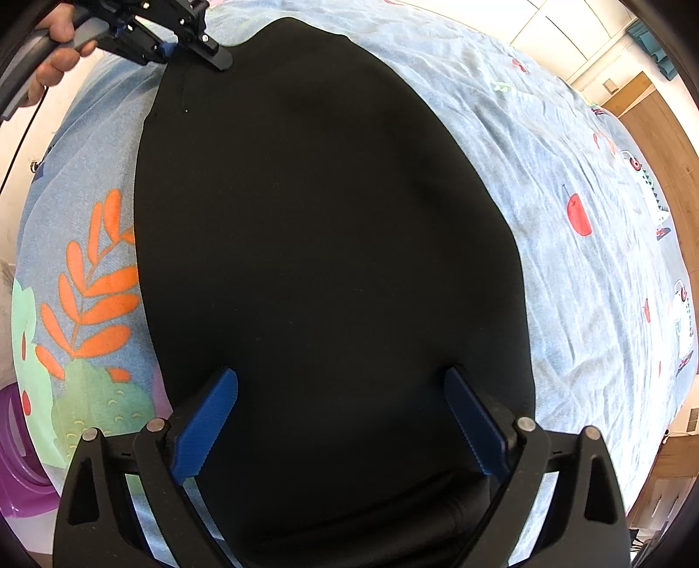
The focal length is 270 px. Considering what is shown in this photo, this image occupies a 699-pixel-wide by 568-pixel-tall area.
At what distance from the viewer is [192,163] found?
12.1 centimetres

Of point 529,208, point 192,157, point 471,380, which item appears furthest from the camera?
point 529,208

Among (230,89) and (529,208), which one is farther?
(529,208)

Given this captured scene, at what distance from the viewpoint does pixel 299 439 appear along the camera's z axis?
11.0cm

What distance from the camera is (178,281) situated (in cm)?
11.2

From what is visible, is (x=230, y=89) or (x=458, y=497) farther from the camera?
(x=230, y=89)

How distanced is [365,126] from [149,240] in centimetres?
13.6

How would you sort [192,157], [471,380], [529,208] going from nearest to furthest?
[471,380], [192,157], [529,208]

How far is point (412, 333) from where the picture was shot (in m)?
0.120

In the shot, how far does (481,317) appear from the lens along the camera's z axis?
12.3 cm

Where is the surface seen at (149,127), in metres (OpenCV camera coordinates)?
(-0.131, -0.112, 0.122)

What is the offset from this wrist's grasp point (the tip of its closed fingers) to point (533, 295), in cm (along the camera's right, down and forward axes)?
(12.8, -3.4, 1.9)

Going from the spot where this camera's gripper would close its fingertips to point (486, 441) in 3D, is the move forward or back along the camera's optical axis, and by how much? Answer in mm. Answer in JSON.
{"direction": "back", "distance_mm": 59}

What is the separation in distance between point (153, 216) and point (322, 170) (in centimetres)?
9.5

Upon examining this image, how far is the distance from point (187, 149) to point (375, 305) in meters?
0.138

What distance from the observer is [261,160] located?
126 mm

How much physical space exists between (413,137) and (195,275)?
0.458 feet

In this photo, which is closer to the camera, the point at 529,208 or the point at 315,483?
the point at 315,483

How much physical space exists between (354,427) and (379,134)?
0.156 meters

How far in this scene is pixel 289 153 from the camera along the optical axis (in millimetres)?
128

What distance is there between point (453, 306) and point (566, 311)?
0.121m

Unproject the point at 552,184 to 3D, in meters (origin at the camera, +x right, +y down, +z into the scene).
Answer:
(0.202, -0.103, 0.183)

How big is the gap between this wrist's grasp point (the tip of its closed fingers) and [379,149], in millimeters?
118

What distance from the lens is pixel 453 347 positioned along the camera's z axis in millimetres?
121

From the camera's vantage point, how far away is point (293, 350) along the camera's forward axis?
0.115 meters

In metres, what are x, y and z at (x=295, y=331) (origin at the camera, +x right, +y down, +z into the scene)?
(-0.021, 0.017, 0.116)

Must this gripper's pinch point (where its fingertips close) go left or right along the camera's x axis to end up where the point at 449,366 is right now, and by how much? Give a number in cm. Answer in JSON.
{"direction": "right", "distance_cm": 5.1}
